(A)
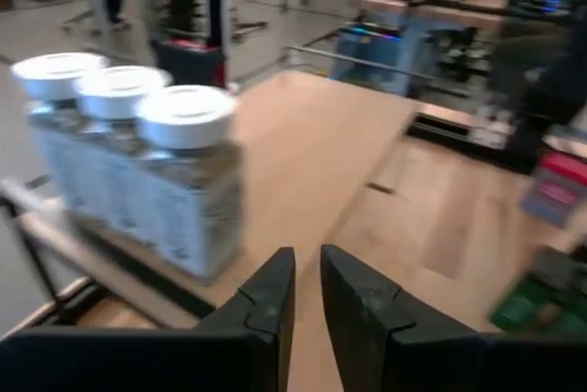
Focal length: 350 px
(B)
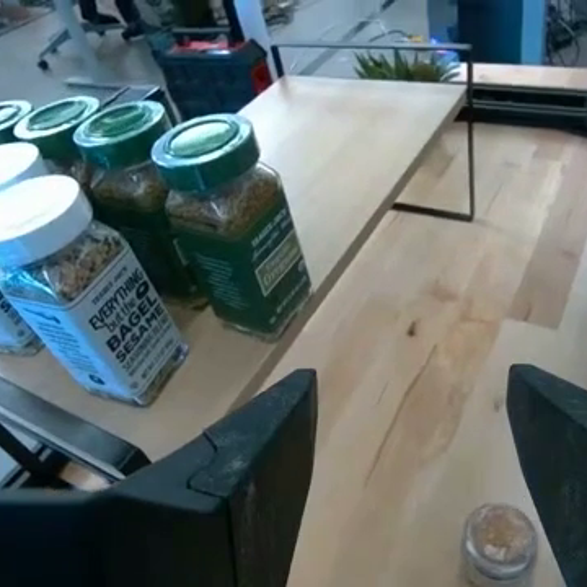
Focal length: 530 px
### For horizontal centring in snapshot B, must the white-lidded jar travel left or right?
right

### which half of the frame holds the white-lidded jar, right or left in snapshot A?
left

